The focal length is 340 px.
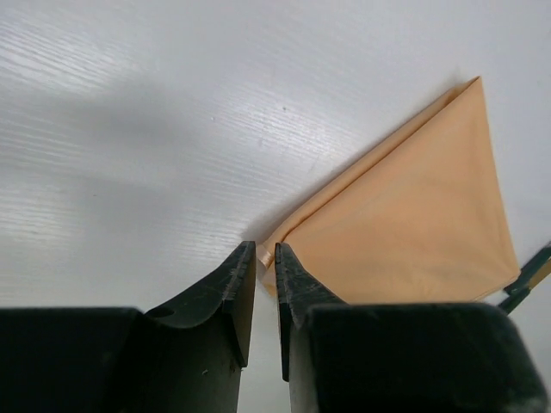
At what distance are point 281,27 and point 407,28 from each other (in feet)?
0.341

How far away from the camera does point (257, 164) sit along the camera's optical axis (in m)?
0.234

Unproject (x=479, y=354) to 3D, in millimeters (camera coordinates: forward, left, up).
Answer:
(31, -19, -13)

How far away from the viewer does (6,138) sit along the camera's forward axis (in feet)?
0.567

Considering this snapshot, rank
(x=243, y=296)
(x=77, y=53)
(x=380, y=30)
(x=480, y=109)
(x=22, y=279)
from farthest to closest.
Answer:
(x=480, y=109)
(x=380, y=30)
(x=22, y=279)
(x=77, y=53)
(x=243, y=296)

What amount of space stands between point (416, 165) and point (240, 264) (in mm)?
225

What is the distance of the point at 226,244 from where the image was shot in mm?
242

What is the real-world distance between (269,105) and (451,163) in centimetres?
18.4

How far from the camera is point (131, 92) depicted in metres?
0.190

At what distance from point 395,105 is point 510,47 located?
135 millimetres

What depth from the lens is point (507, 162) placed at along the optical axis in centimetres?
34.3

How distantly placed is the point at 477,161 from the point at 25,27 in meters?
0.353

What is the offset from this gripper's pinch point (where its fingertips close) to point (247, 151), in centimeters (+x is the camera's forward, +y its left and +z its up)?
(7.9, 1.5, 5.6)

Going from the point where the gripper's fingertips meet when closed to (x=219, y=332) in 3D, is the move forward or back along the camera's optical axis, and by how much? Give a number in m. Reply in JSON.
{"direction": "back", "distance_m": 0.083}

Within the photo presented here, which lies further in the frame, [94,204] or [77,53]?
[94,204]

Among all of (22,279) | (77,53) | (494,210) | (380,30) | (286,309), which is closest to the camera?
(286,309)

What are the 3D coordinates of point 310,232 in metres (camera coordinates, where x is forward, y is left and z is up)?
(0.265, -0.025, -0.017)

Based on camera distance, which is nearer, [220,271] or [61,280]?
[220,271]

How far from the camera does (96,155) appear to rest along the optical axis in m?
0.192

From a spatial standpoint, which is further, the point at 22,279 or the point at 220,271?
the point at 22,279

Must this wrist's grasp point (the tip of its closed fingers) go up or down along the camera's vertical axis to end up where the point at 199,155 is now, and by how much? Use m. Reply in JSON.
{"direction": "up", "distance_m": 0.052}

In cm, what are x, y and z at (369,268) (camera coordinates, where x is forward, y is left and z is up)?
(30.4, -8.3, -5.2)

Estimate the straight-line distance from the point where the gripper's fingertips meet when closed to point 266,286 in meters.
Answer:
0.131

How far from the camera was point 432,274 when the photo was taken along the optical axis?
1.125ft

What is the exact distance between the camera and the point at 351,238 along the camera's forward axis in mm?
284

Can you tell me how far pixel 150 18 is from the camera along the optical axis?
0.601 feet

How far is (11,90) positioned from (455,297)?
1.372 ft
